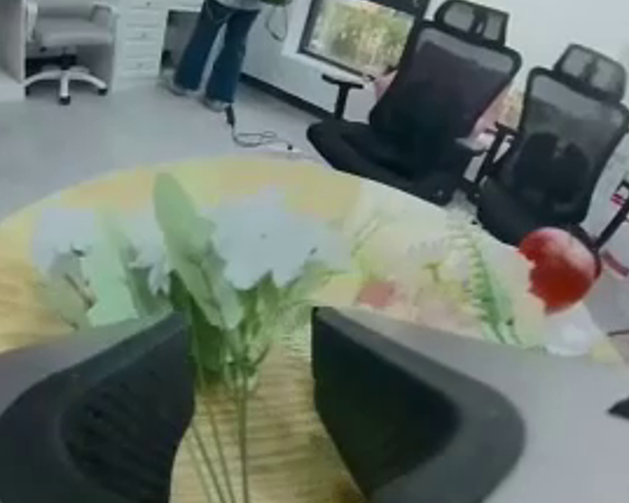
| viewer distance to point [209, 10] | 1.71 meters. |
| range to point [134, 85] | 1.97 meters. |
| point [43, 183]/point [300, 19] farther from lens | Point [300, 19]. |
